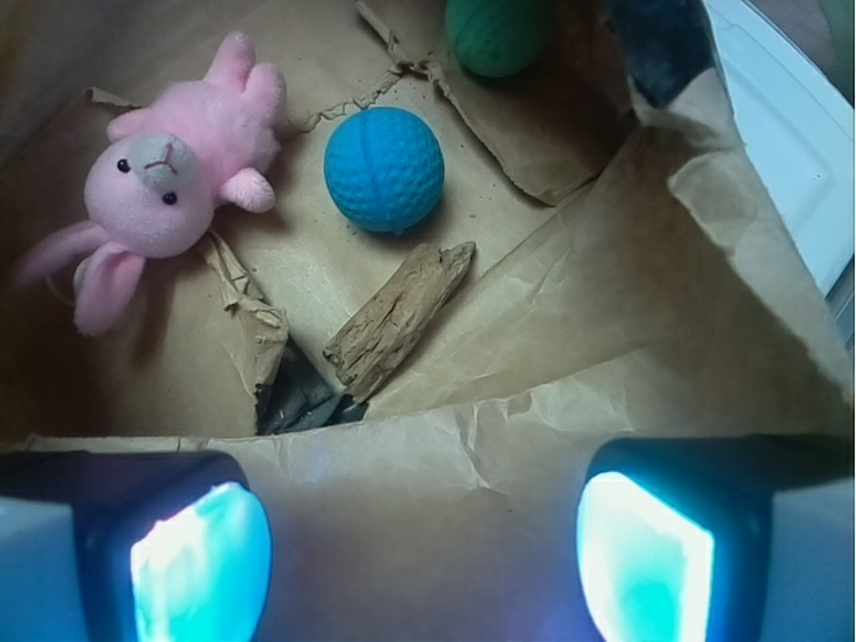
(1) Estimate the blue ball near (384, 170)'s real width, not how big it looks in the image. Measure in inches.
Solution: Somewhere near 1.5 inches.
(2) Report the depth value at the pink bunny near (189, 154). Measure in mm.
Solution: Roughly 128 millimetres from the viewpoint.
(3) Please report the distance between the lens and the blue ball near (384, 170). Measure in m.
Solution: 0.135 metres or so.
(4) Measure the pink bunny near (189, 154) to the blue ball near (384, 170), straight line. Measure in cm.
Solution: Approximately 5.9 centimetres.
